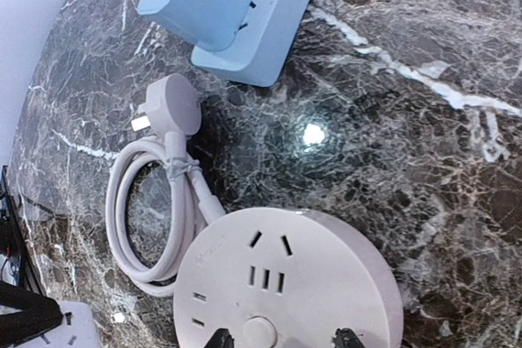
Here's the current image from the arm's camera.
Select the object closer to the gripper's fingertips: the round white power strip seen at (293, 274) or the white plug seen at (165, 104).

The round white power strip.

Does a move to the right take the gripper away from the light-blue power strip seen at (230, 9)?

Yep.

Judging by the image, which way, down or up, should the light-blue power strip seen at (230, 9) go to reach the white plug seen at (165, 104)?

Down.

